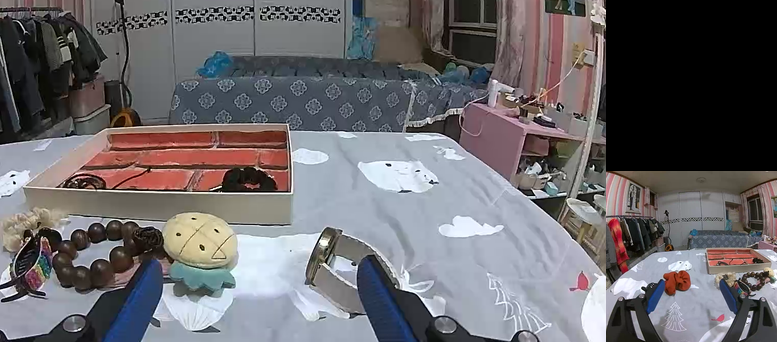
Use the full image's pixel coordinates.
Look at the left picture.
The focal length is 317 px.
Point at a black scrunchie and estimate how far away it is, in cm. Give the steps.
Location: (249, 179)
Endpoints: (222, 179), (274, 179)
Span in the image = 274 − 222 = 52 px
Physical span ≈ 6.0 cm
Depth = focal length × physical span ÷ span in the image = 317 × 6.0 ÷ 52 = 36.6 cm
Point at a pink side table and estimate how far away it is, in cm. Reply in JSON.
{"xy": [513, 130], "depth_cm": 117.4}
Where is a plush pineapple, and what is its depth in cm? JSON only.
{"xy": [201, 251], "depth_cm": 23.1}
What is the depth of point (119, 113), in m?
3.15
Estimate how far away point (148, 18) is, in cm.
315.0
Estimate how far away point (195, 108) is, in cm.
156.0
